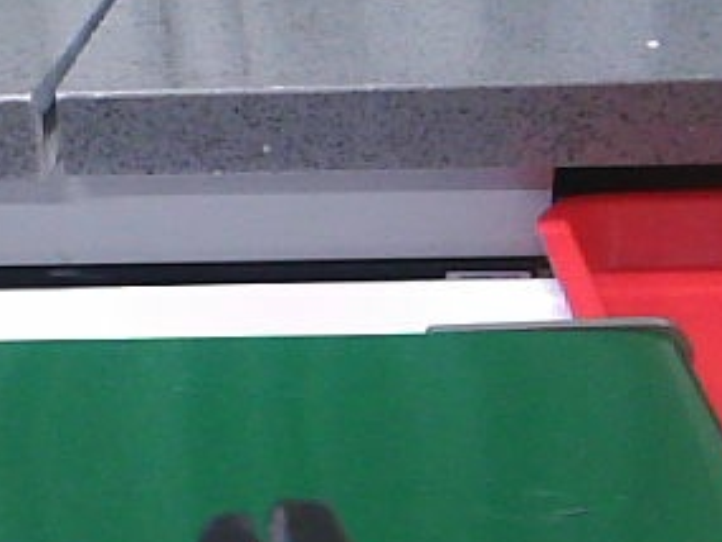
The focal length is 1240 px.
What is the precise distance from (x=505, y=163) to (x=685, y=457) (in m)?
0.226

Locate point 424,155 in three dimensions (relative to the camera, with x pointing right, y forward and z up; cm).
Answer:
(2.7, 53.3, 4.9)

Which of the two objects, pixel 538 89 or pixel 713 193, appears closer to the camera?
pixel 538 89

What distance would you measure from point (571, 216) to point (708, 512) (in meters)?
0.258

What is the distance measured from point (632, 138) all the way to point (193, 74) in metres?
0.187

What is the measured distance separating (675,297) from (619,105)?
0.291ft

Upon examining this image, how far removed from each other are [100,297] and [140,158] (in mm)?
70

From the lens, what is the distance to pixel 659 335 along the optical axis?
1.269ft

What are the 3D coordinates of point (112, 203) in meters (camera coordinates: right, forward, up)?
(-0.112, 0.555, 0.030)

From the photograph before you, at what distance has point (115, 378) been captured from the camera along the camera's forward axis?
1.197 ft

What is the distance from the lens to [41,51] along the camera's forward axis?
574mm

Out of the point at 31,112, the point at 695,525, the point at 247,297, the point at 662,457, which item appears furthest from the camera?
the point at 247,297

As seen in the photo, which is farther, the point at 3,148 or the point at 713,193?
the point at 713,193

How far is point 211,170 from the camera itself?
0.534 meters

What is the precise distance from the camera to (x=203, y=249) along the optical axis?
57.0 centimetres

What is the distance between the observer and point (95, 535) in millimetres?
301

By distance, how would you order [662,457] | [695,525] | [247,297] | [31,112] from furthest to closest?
[247,297], [31,112], [662,457], [695,525]

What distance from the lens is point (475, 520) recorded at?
307mm

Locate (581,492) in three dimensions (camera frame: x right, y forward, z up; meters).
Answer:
(0.054, 0.317, -0.055)

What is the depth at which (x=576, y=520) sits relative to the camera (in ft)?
1.006

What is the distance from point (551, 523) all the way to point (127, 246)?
31.2cm

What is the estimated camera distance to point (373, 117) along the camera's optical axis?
1.722ft

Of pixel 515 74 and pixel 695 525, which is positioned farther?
pixel 515 74
